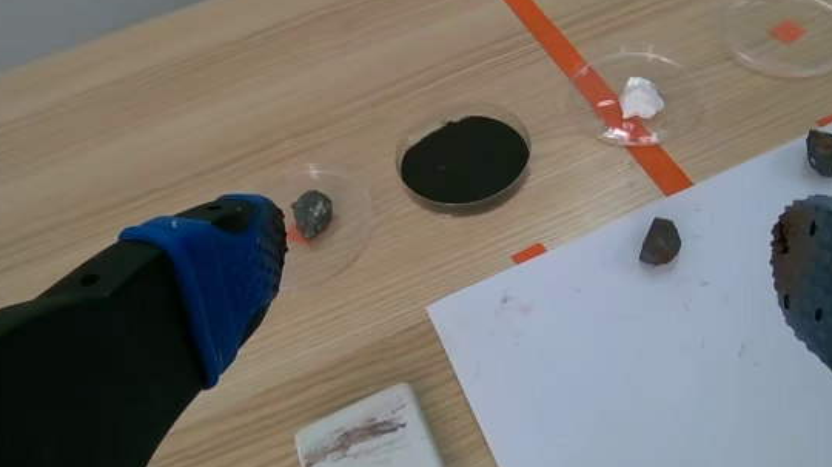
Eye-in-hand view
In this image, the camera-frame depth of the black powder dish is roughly 402 mm.
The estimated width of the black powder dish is 87 mm.
